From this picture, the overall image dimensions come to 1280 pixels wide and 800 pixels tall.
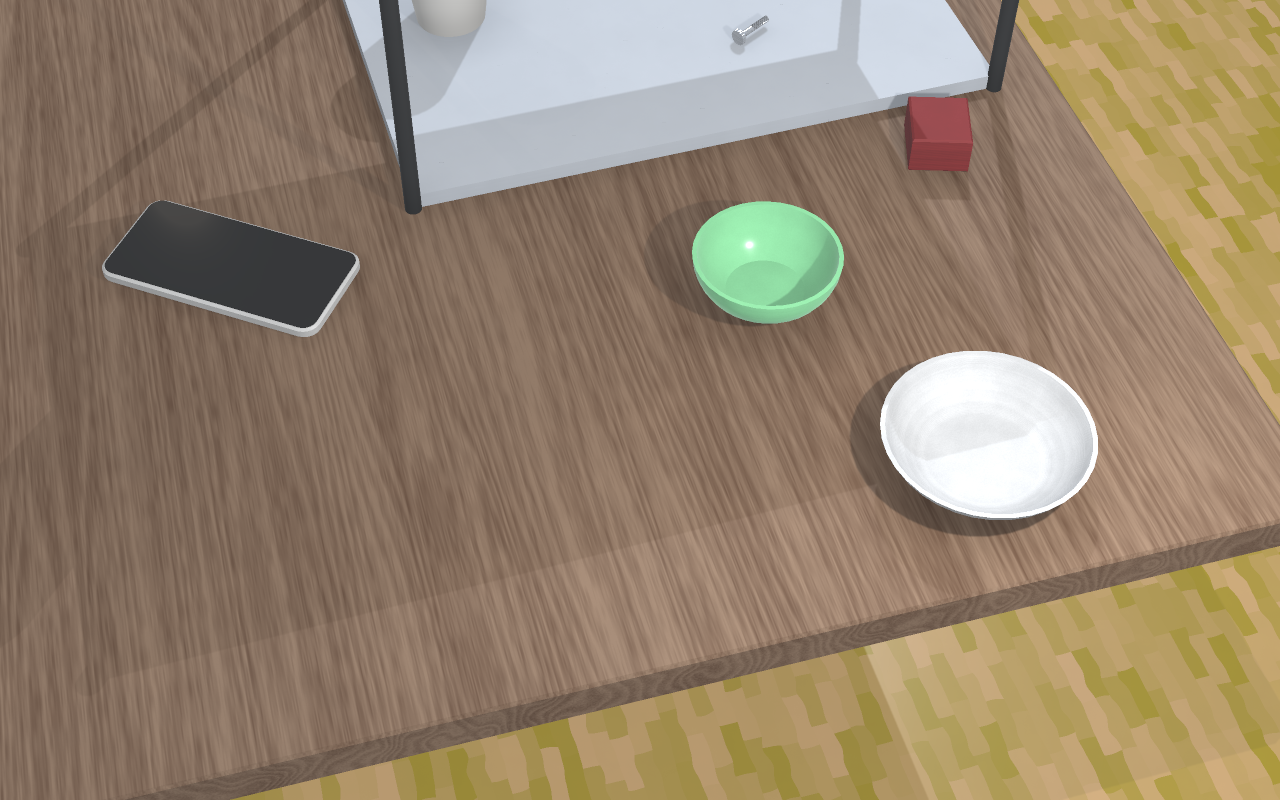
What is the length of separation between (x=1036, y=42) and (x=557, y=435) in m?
1.409

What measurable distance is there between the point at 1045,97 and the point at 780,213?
258 millimetres

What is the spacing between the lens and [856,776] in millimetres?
1657

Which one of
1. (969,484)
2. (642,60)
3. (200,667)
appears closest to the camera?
(200,667)

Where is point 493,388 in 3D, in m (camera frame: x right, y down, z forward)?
(-0.092, -0.007, 1.156)

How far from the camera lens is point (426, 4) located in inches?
52.74

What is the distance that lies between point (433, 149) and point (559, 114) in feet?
0.312

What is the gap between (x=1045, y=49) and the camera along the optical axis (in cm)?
232.6

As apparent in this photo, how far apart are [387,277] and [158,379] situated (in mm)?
164

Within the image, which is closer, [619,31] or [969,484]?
[969,484]

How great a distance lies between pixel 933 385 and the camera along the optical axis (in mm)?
1138

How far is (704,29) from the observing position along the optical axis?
4.497ft

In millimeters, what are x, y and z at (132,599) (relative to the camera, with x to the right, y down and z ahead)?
(-291, 114, 1051)

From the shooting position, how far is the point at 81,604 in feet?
3.440

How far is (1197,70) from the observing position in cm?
230.1

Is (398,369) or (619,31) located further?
(619,31)

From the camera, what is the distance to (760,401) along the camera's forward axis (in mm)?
1151
